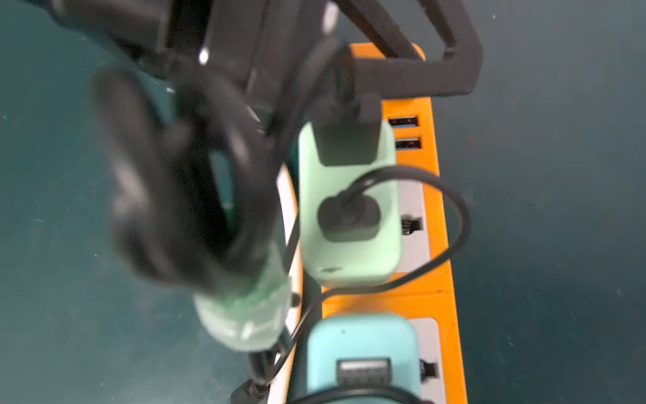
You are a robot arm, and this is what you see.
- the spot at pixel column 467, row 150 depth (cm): 17
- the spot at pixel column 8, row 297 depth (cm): 18
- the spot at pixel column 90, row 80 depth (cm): 22
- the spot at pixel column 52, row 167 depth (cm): 20
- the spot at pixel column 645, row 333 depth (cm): 14
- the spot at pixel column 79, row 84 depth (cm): 22
